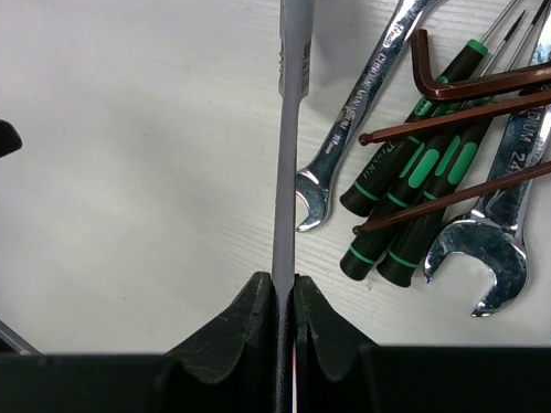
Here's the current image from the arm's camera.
What's the distance to point <415, 335> from the camera position (millimeters)? A rough figure will do. Answer: about 231 millimeters
What's the distance to point <496, 258> from the camera position (millimeters)? A rough figure will do. Answer: about 200 millimeters
What's the distance to point <96, 151> from the camera position (millimeters)? A rough figure will do. Answer: about 351 millimeters
